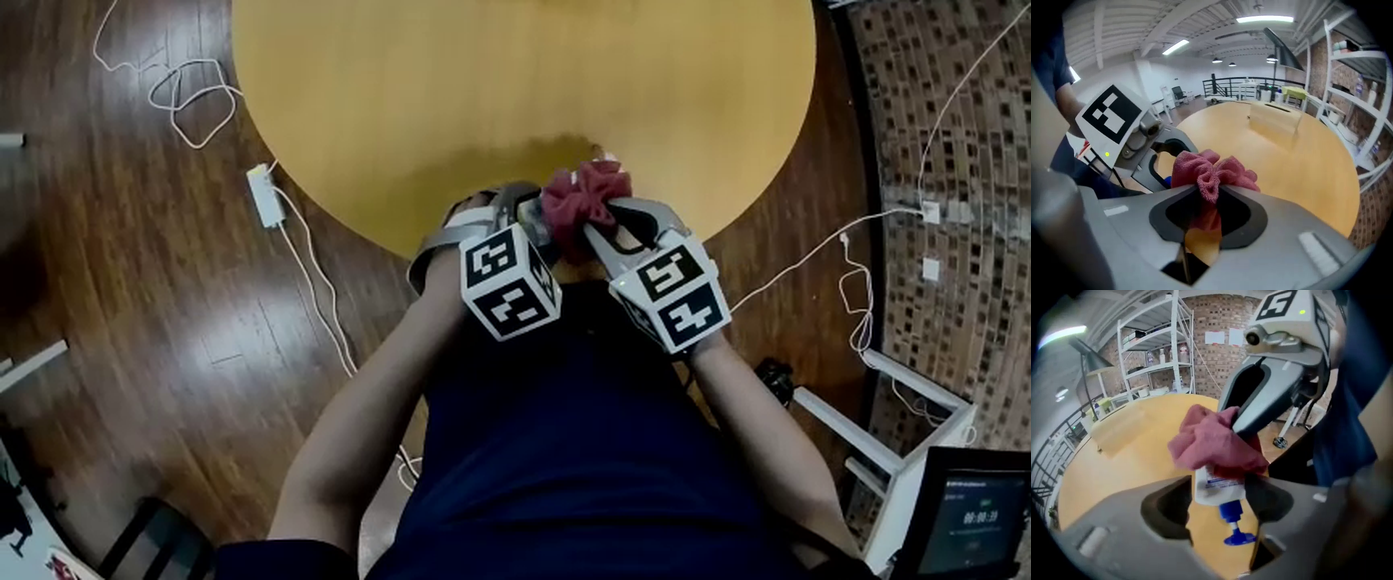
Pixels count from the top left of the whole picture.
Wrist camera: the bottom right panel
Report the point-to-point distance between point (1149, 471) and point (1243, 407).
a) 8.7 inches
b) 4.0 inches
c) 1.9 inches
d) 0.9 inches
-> a
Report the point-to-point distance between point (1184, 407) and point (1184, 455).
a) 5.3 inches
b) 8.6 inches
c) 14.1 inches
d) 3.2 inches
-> c
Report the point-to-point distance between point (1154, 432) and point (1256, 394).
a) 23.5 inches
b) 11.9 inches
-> b
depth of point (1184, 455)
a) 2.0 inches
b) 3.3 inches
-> b
